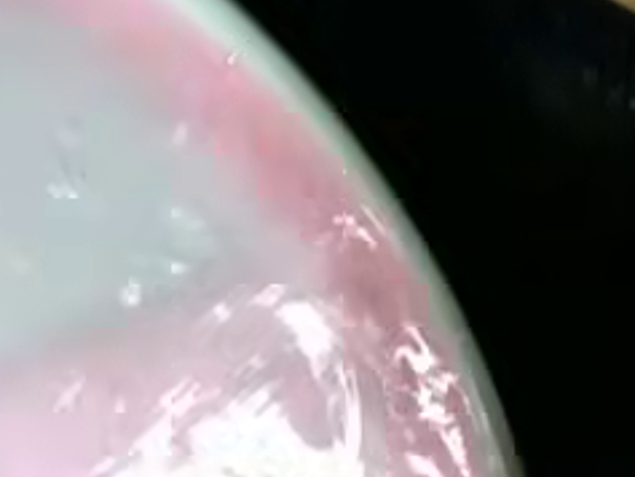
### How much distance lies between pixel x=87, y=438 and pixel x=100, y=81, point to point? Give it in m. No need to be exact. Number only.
0.05

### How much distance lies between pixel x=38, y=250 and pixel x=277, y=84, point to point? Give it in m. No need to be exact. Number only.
0.04

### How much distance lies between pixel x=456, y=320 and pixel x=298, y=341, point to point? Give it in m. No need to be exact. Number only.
0.02

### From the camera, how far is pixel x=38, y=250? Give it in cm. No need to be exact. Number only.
12

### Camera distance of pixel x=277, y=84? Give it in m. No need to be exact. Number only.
0.11

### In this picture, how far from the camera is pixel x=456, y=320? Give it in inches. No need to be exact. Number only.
4

